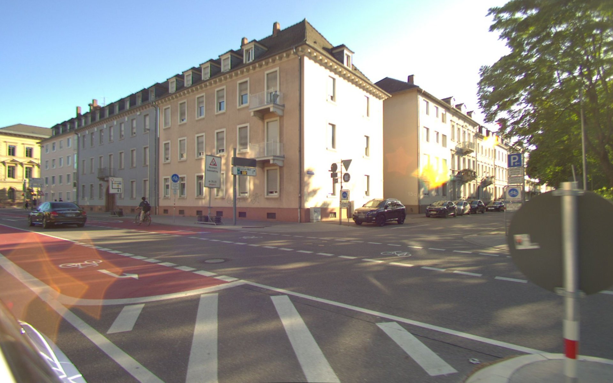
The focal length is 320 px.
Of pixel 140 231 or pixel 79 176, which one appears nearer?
pixel 140 231

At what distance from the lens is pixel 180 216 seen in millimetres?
29473

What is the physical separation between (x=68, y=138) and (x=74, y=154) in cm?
334

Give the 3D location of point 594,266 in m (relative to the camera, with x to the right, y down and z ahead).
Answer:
(6.51, 1.64, 7.09)

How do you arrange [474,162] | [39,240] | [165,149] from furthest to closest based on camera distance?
[474,162] > [165,149] > [39,240]

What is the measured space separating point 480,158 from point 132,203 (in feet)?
168

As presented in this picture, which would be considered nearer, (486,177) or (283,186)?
(283,186)

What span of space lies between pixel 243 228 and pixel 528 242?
13.0 metres

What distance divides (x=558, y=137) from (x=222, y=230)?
2970 centimetres

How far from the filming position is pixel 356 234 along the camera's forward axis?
47.7 ft

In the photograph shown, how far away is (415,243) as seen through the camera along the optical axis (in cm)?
1112

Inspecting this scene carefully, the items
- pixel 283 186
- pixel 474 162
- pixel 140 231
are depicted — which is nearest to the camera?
pixel 140 231

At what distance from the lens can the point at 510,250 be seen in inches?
392

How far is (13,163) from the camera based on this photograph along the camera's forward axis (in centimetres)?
7165

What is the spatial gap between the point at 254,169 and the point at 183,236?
799 cm

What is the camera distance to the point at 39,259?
7794mm

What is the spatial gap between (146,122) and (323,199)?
23068mm

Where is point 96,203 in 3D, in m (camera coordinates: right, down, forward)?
(-26.69, 1.69, 41.40)

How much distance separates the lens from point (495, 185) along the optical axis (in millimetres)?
58862

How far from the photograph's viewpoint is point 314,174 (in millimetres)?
21562

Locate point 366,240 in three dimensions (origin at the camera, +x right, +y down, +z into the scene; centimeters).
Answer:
(243, 182, 1195)

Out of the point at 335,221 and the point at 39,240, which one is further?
the point at 335,221

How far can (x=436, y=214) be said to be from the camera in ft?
93.2
